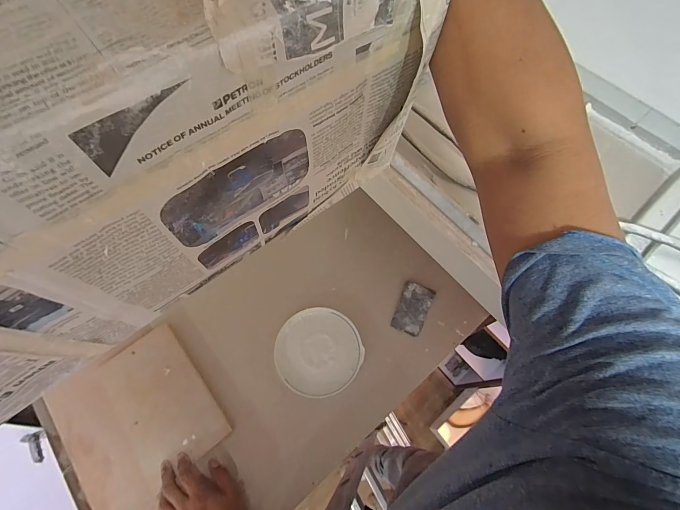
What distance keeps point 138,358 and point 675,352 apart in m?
0.757

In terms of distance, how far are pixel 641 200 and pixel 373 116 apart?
2.290 ft

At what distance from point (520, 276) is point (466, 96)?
0.142 meters

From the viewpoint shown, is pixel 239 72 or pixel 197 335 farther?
pixel 197 335

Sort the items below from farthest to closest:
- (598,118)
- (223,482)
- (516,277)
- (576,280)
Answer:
(598,118), (223,482), (516,277), (576,280)

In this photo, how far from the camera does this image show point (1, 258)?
6.28 inches

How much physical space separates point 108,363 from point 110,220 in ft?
1.990

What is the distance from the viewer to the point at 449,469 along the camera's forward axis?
28.0cm

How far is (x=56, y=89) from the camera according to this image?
13.3 cm

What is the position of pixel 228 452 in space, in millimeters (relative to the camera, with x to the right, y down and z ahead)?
(-203, 359, 591)

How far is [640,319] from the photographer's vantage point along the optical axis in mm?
179

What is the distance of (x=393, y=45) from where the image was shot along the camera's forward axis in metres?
0.232

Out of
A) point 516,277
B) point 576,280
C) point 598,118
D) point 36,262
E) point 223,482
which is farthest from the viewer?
point 598,118

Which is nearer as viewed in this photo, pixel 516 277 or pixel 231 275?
pixel 516 277

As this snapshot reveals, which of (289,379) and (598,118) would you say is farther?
(598,118)

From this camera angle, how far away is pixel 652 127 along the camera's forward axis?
2.133 feet

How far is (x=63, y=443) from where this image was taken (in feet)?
1.960

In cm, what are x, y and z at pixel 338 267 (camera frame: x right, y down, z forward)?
(-0.4, 2.9, 75.0)

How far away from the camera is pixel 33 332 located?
21.4 centimetres

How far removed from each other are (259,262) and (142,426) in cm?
36.6

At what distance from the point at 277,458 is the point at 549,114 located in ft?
2.162

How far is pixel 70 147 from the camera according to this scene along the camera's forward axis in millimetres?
142

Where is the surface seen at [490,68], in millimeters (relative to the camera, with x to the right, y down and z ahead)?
(106, -131, 230)
